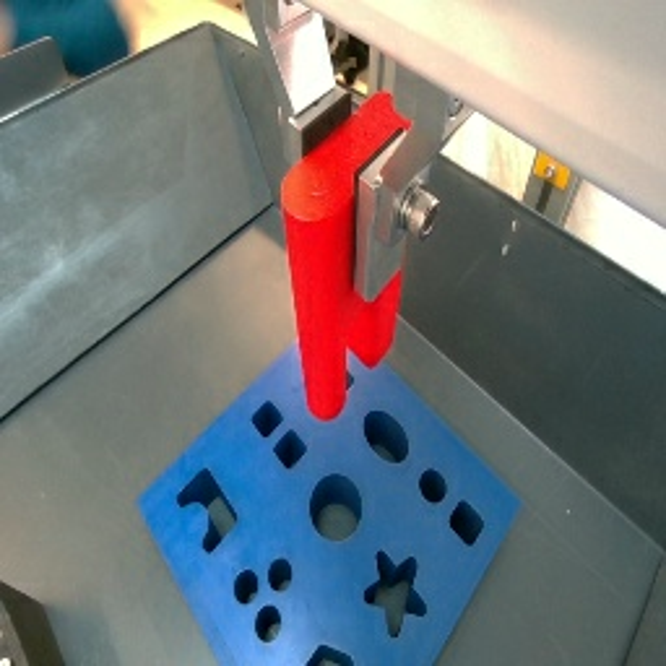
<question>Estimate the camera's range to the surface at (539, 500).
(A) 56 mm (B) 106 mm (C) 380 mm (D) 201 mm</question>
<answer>(C)</answer>
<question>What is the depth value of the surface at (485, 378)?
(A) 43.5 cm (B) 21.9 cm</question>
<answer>(A)</answer>
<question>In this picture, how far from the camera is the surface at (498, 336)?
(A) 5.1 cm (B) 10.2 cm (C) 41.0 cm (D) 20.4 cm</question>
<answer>(C)</answer>
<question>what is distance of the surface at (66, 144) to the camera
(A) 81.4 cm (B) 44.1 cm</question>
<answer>(B)</answer>
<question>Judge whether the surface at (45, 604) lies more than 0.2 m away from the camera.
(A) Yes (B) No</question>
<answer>(A)</answer>
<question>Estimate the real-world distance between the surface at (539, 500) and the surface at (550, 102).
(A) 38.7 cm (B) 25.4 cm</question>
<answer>(A)</answer>
